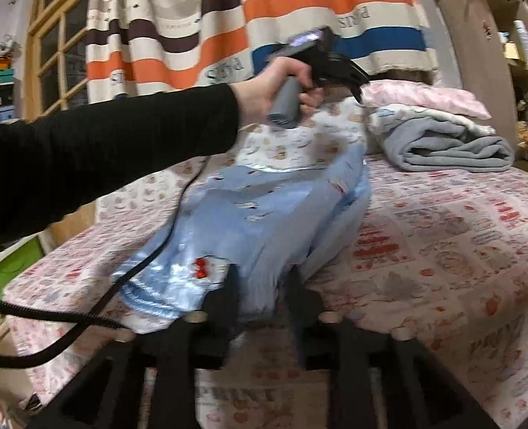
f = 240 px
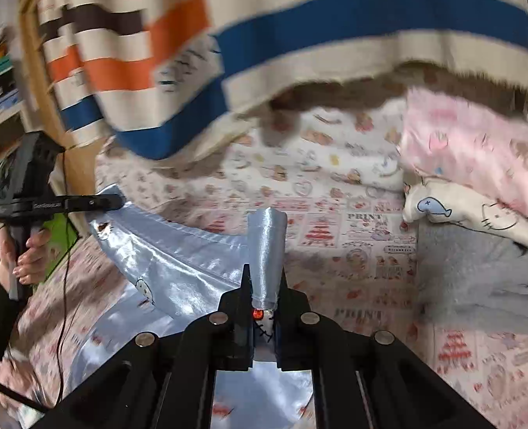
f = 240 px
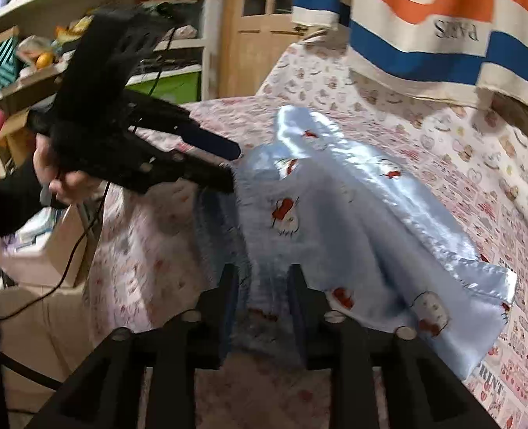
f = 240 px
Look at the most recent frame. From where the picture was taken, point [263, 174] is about 186 mm away.
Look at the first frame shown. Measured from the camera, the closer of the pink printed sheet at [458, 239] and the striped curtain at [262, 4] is the pink printed sheet.
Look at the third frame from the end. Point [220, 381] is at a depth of 102 mm.
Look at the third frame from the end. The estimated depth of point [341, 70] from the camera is 280 mm.
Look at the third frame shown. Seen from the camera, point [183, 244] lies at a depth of 181 mm.
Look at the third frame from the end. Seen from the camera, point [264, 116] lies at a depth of 258 mm.
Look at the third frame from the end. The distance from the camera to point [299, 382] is 95 mm.
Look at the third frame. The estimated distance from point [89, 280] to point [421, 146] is 634 mm.
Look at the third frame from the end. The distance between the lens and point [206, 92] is 220 mm.
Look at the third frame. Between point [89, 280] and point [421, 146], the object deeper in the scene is point [421, 146].
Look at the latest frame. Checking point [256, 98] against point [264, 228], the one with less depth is point [264, 228].
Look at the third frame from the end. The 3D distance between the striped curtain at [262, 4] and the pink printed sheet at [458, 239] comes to 582 mm.
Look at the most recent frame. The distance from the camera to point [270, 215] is 157 mm.
